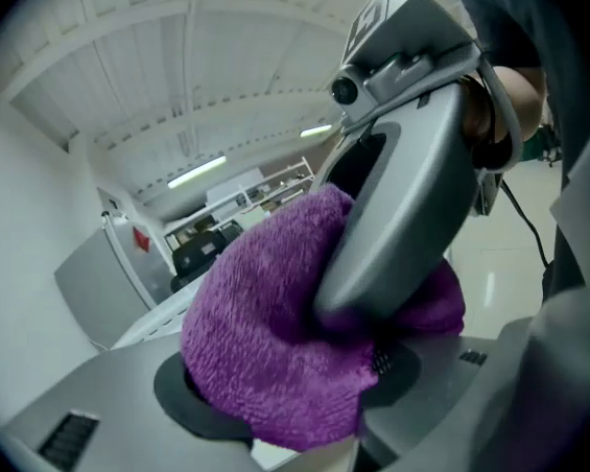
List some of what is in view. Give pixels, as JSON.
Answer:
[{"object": "cloth", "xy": [273, 328]}]

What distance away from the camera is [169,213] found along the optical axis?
325.1 centimetres

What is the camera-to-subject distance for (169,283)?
0.850m

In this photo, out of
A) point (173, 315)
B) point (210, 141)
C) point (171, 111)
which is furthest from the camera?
point (210, 141)

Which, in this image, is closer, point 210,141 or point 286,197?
point 210,141

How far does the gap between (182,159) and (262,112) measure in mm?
1835

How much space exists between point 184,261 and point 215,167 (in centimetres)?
348.8

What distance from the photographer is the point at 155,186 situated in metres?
2.609

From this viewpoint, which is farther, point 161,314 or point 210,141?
point 210,141

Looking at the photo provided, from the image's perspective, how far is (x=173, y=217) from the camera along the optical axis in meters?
3.546

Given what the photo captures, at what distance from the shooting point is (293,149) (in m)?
4.403

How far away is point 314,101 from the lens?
2.986m

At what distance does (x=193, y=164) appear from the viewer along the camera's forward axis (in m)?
2.993

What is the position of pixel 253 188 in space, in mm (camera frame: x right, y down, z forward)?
(-988, -1130, 3587)

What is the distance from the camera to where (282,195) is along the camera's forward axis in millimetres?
3890

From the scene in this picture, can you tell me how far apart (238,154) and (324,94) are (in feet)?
8.073

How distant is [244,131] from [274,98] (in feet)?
3.164

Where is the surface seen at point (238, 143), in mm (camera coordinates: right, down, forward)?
(-1331, -2201, 3320)
